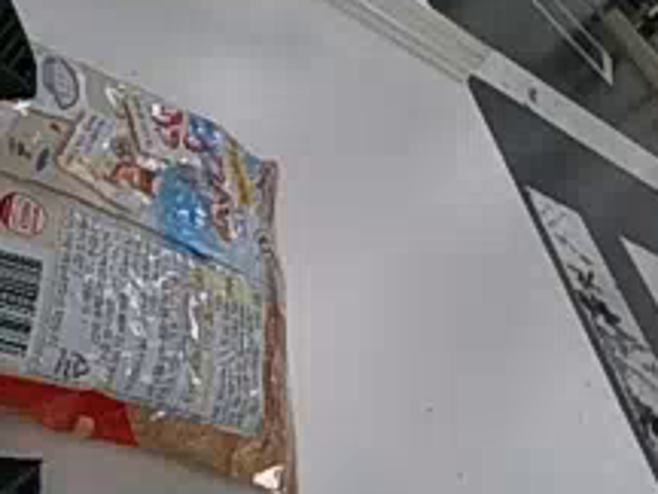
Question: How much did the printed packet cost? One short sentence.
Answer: The photo doesn't show what it cost.

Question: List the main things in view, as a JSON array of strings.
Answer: ["plastic packet with printed text and a barcode", "white surface", "dark grey panel with black-and-white patterned piece", "black gripper parts at left edge"]

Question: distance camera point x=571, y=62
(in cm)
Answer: 540.3 cm

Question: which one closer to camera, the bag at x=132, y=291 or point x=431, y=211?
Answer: The bag at x=132, y=291

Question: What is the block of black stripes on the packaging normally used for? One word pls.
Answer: Scanning

